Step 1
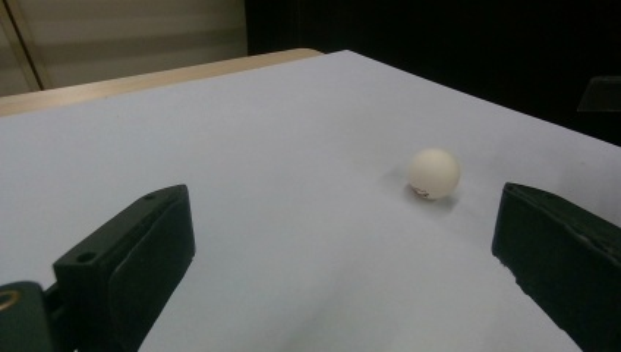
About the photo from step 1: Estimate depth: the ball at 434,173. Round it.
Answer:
23 cm
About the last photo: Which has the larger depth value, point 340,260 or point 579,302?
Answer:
Point 340,260
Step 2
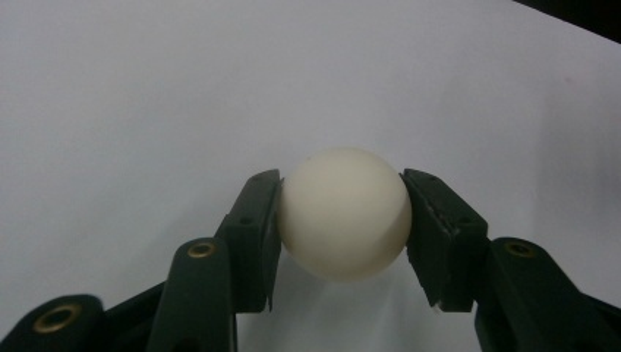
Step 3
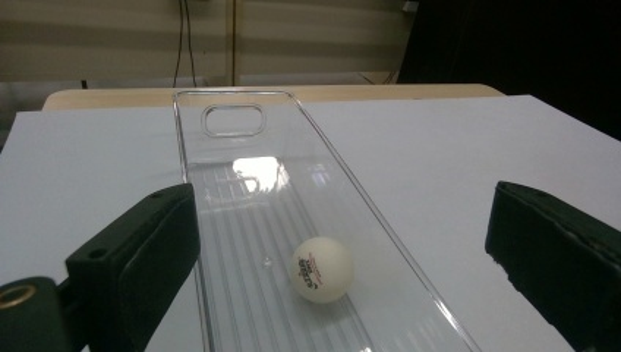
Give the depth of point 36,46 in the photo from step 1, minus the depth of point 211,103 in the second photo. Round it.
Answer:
96 cm
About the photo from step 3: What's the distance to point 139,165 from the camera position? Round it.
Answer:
29 cm
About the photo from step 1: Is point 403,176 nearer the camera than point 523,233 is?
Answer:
No
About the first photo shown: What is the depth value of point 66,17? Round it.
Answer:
115 cm
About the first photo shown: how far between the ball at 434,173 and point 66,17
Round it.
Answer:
146 cm
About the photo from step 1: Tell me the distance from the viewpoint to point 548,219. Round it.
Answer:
7 cm
